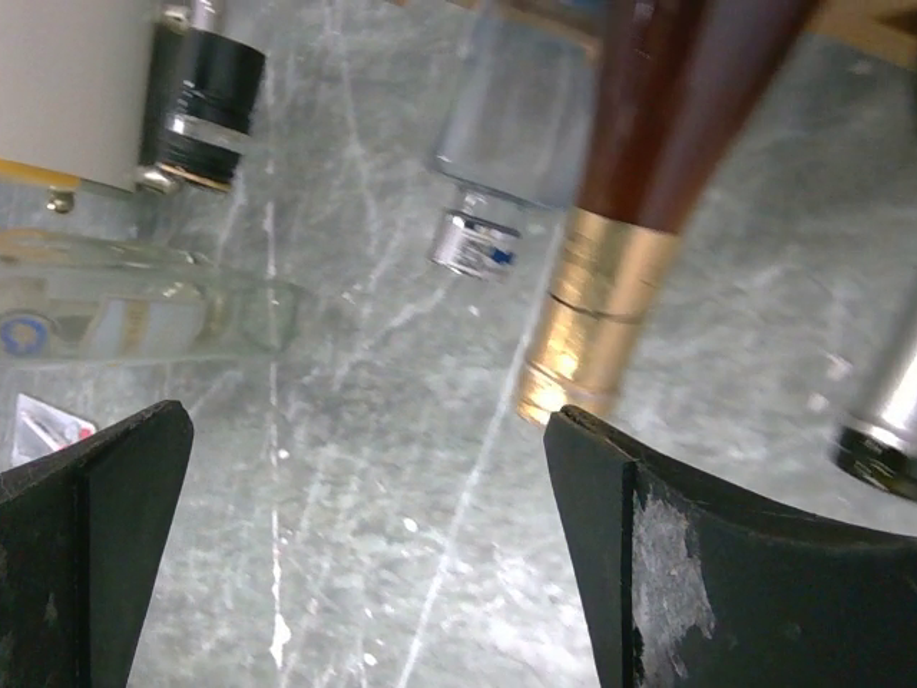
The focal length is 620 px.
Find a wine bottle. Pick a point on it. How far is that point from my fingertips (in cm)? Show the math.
Where the fingertips would meet: at (366, 419), depth ≈ 14.9 cm
Wine bottle: at (27, 297), depth ≈ 35.8 cm
Ahead = object depth - fingertip depth = 35.8 - 14.9 = 20.9 cm
Right of the fingertips ≈ -20.5 cm
Down from the fingertips ≈ -4.4 cm
Total distance = √(ahead² + right² + down²) = √(20.9² + (-20.5)² + (-4.4)²) = 29.6 cm
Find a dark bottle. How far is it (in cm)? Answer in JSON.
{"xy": [913, 430], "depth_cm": 16.1}
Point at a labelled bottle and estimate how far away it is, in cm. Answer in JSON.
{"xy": [516, 128], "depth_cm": 23.5}
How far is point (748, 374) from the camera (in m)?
0.26
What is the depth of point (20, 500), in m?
0.09
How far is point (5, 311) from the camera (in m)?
0.35
